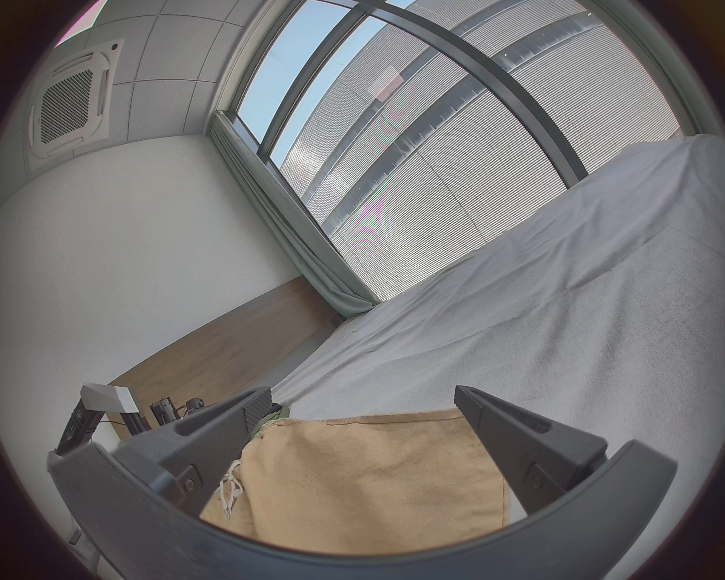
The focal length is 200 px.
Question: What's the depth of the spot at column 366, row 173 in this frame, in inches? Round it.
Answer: 42 in

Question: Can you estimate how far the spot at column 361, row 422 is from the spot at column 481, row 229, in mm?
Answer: 1006 mm

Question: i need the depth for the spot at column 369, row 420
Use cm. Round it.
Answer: 25 cm

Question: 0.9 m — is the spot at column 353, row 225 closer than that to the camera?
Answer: Nope

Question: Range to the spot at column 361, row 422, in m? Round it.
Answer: 0.26 m

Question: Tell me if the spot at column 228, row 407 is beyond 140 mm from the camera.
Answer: Nope

